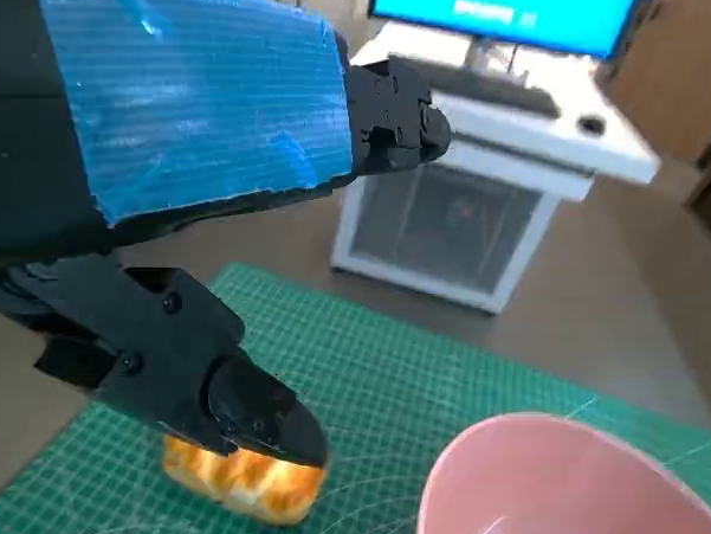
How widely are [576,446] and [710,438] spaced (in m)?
0.248

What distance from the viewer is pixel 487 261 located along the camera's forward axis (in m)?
1.412

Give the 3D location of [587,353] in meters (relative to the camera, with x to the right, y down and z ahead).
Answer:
(0.831, 0.309, 1.647)

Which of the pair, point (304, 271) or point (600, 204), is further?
point (600, 204)

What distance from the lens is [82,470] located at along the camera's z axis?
30.8 cm

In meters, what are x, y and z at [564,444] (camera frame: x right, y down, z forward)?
(0.142, 0.120, 0.312)

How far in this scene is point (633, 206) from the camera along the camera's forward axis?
9.221 feet

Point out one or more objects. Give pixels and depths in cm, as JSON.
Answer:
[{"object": "long bread", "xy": [249, 486], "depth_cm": 28.6}]

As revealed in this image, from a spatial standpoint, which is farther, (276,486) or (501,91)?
(501,91)

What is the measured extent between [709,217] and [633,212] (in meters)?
0.394

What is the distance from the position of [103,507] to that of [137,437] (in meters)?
0.050

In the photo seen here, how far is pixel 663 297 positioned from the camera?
80.44 inches

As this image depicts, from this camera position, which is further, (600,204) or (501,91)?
(600,204)

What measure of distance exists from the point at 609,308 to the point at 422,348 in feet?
5.693

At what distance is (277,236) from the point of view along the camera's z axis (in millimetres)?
1773

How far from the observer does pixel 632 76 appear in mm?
2896

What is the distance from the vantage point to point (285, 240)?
5.816ft

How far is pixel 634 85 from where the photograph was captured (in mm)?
2908
